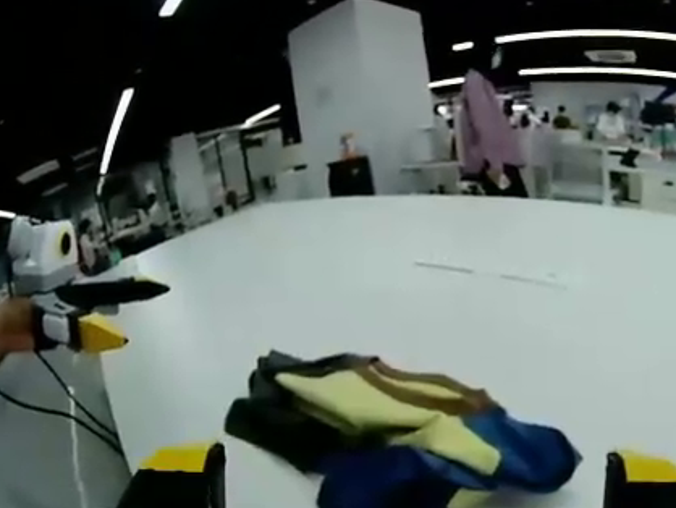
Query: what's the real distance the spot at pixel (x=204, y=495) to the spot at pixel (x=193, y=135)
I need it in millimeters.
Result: About 6012 mm.
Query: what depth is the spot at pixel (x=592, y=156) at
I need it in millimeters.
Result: Its depth is about 1692 mm.
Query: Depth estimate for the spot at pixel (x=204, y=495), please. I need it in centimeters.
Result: It's 6.8 cm away.
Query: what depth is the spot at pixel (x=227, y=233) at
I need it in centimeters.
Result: 137.1 cm or so.
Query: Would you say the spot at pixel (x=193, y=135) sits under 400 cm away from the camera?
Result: No
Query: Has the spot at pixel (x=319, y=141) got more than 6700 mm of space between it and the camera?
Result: No
